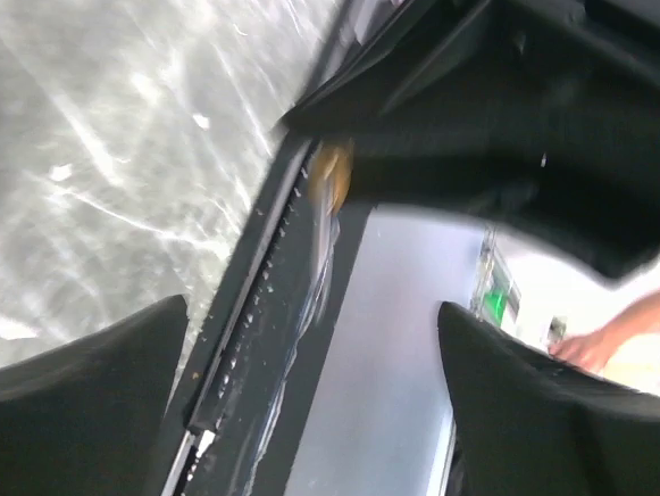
### In this picture, how far from the camera is the point at 274,102 in centimeters?
38.0

### From where the camera is, is the point at 462,385 the more distant one compared to the point at 243,142? (Y/N)
N

### Measure the straight-line distance from the point at 289,46 to the point at 243,142. Give it in centimeters.
10.6

### Between the point at 81,368 and the point at 289,46, which is further from where the shot was taken?
point at 289,46

### What depth does the camera see the point at 523,267 at in centimeters?
108.0

### Could you estimate how far the point at 19,225 is from the camera in centimeters?
23.1

